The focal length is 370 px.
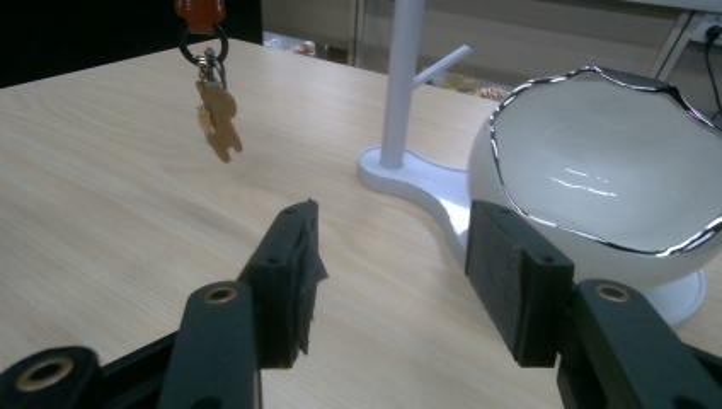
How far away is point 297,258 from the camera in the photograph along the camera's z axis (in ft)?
0.254

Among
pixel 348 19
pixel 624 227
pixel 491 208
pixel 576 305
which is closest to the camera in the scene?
pixel 576 305

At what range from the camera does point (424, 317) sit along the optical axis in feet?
0.704

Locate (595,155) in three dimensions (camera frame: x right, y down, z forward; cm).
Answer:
(15.7, -3.2, 24.6)

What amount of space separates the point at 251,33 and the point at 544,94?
1239 millimetres

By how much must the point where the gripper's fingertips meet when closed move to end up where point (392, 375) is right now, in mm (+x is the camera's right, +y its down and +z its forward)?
(7, 80, 73)

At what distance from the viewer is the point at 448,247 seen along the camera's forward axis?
0.262m

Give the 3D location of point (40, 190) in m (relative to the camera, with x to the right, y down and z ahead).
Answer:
(-0.247, -0.011, 0.283)

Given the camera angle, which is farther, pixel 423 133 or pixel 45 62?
pixel 45 62

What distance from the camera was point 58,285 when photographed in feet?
0.701

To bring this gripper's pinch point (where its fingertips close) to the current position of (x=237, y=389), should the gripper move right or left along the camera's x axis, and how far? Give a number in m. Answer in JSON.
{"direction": "left", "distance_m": 0.025}

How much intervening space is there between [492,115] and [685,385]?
7.76 inches

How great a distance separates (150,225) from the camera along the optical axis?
26.0cm

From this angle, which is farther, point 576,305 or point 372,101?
point 372,101

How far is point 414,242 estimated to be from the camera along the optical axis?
10.43 inches

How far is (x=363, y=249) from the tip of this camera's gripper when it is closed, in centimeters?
14.5

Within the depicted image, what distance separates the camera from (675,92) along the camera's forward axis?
200mm

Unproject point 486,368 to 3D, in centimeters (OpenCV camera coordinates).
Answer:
(6.5, 8.6, 19.2)

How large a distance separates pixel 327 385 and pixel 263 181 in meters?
0.183

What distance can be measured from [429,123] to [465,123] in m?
0.044

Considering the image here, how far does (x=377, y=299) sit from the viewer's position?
22.3 centimetres

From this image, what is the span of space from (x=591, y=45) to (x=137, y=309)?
5.397 feet

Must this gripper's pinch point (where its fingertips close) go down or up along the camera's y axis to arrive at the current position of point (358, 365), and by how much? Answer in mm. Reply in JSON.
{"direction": "down", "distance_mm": 76}

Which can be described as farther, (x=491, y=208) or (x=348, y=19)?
(x=348, y=19)

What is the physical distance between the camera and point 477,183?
213mm

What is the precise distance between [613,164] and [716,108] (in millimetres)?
1496

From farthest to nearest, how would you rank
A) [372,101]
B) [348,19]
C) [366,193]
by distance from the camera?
[348,19] > [372,101] > [366,193]
